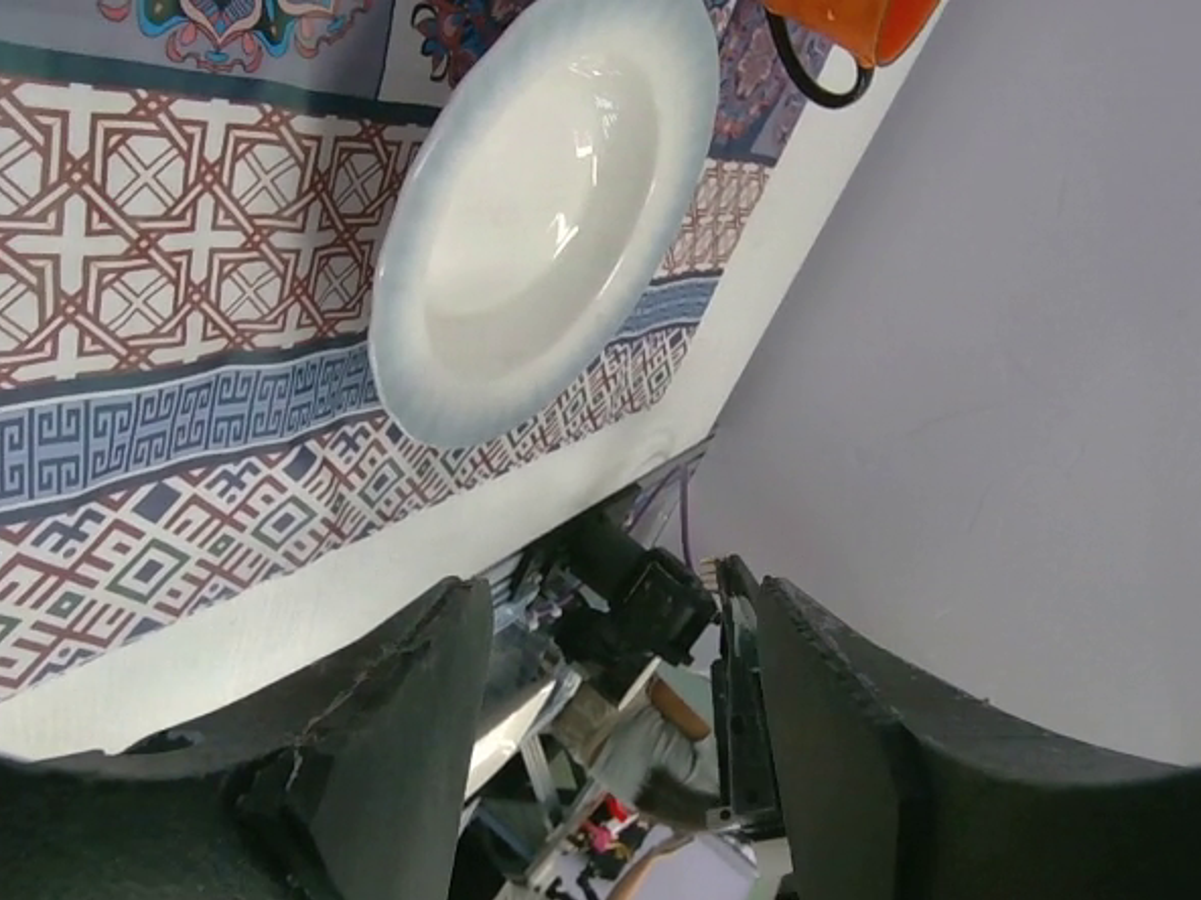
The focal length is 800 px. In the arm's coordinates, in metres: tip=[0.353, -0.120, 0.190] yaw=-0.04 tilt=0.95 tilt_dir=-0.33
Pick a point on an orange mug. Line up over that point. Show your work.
Orange mug: pixel (873, 29)
Going straight down, the gripper lands at: (67, 194)
Gap right in the image ~ 0.304 m
Gap up in the image ~ -0.085 m (measured parallel to the ground, though from here the point appears above the landing spot)
Image right, in the arm's axes = (cos(yaw), sin(yaw)) = (cos(-0.04), sin(-0.04)) = (0.999, -0.040)
Image up, in the arm's axes = (-sin(yaw), cos(yaw)) = (0.040, 0.999)
Move = gap right * image right + gap up * image up = 0.304 * (0.999, -0.040) + (-0.085) * (0.040, 0.999) = (0.300, -0.097) m
New position = tip + move = (0.353, -0.120) + (0.300, -0.097) = (0.653, -0.217) m
Length of the move = sqrt(0.300**2 + (-0.097)**2) = 0.315 m
Lined up before moving (within 0.02 m)? 0.315 >= 0.02, so no
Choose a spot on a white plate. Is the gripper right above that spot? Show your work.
White plate: pixel (552, 177)
Going straight down, the gripper lands at: (67, 194)
Gap right in the image ~ 0.167 m
Gap up in the image ~ -0.111 m (measured parallel to the ground, though from here the point appears above the landing spot)
Image right, in the arm's axes = (cos(yaw), sin(yaw)) = (cos(-0.04), sin(-0.04)) = (0.999, -0.040)
Image up, in the arm's axes = (-sin(yaw), cos(yaw)) = (0.040, 0.999)
Move = gap right * image right + gap up * image up = 0.167 * (0.999, -0.040) + (-0.111) * (0.040, 0.999) = (0.162, -0.118) m
New position = tip + move = (0.353, -0.120) + (0.162, -0.118) = (0.515, -0.238) m
Length of the move = sqrt(0.162**2 + (-0.118)**2) = 0.200 m
Lined up (within 0.02 m)? 0.200 >= 0.02, so no
